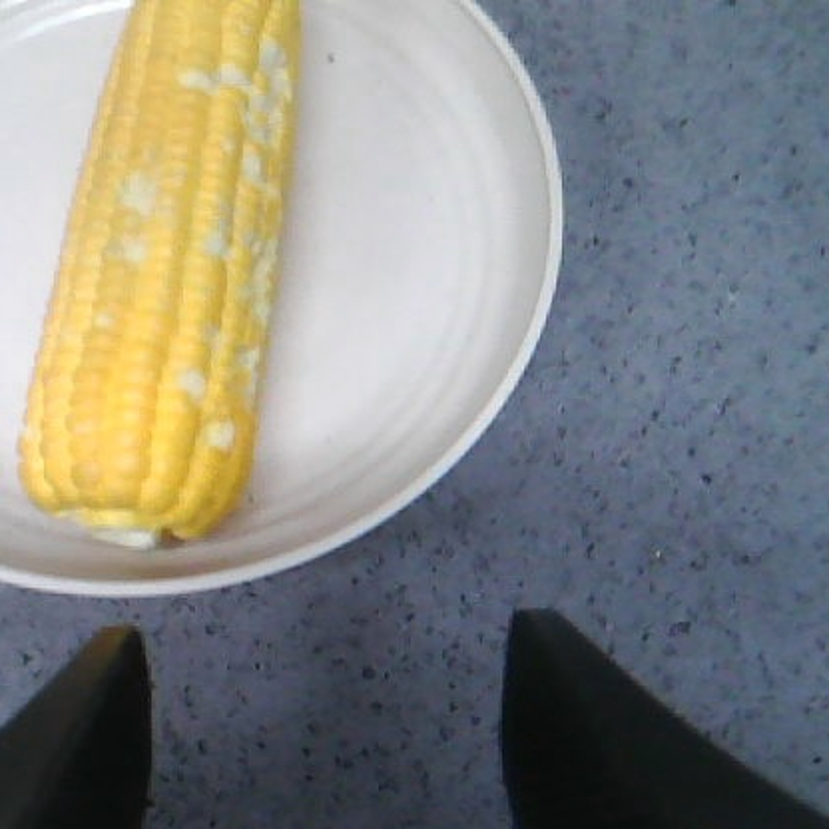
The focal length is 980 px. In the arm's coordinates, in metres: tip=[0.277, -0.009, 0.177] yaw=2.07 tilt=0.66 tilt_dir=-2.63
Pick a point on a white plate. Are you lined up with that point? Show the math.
White plate: at (407, 240)
Where the gripper would land if lowered straight down: (317, 700)
Error right in the picture ≈ 0.022 m
Error up in the picture ≈ 0.113 m
Picture right, in the arm's axes = (cos(yaw), sin(yaw)) = (cos(2.07), sin(2.07)) = (-0.479, 0.878)
Picture up, in the arm's axes = (-sin(yaw), cos(yaw)) = (-0.878, -0.479)
Move = error right × picture right + error up × picture up = 0.022 × (-0.479, 0.878) + 0.113 × (-0.878, -0.479) = (-0.110, -0.035) m
Goal = tip + move = (0.277, -0.009) + (-0.110, -0.035) = (0.167, -0.044) m
Distance to move = √((-0.110)² + (-0.035)²) = 0.115 m
Lined up (within 0.02 m)? 0.115 ≥ 0.02, so no
